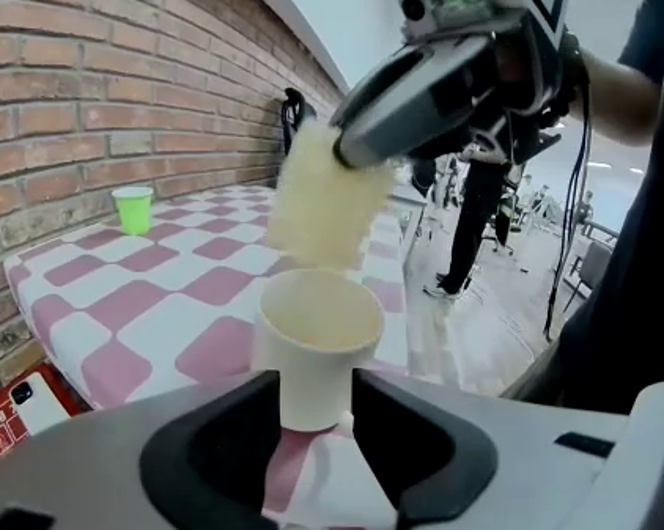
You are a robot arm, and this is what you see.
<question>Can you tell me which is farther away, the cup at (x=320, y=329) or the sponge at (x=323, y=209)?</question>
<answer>the cup</answer>
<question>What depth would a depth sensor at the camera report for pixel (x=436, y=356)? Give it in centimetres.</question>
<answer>about 136.0 centimeters</answer>
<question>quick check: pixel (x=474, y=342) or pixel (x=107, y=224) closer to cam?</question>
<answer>pixel (x=107, y=224)</answer>
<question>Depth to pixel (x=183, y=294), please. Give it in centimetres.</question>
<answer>about 26.2 centimeters</answer>
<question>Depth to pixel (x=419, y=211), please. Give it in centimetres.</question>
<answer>about 144.1 centimeters</answer>
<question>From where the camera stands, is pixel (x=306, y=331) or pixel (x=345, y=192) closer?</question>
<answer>pixel (x=345, y=192)</answer>
